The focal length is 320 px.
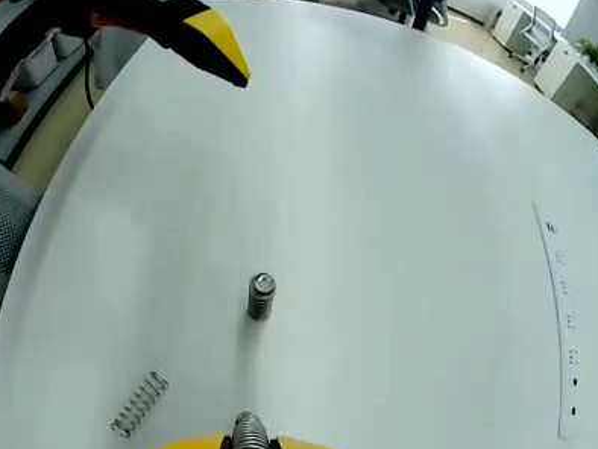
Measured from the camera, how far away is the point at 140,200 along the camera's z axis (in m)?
0.254

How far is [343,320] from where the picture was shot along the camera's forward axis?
231 mm

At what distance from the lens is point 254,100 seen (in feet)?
1.119

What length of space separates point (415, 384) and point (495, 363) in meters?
0.094

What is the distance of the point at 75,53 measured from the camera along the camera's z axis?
141.7 centimetres

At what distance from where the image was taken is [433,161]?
0.342m

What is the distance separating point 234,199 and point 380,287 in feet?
0.458

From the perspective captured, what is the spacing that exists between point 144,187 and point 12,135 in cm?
150.3

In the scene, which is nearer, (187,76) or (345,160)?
(345,160)

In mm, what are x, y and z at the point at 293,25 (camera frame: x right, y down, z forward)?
(7, -341, 472)

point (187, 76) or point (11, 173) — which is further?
point (187, 76)

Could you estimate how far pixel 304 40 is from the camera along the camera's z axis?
1.452 ft

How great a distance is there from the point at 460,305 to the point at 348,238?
119 mm

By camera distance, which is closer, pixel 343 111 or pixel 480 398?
pixel 480 398

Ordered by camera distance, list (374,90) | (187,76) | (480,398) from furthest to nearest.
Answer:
1. (374,90)
2. (187,76)
3. (480,398)

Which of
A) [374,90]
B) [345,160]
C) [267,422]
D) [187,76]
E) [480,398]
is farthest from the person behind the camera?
[374,90]

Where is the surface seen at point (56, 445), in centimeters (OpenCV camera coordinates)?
(-17.0, 15.3, 14.0)

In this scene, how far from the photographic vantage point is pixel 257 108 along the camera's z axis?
0.334m

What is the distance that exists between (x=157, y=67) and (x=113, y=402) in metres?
0.391

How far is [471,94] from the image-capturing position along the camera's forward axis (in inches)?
18.29

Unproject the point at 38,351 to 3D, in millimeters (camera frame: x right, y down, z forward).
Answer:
(-198, 90, 172)

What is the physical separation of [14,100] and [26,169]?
37.2 cm

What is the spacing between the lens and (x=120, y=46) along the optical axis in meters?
0.703
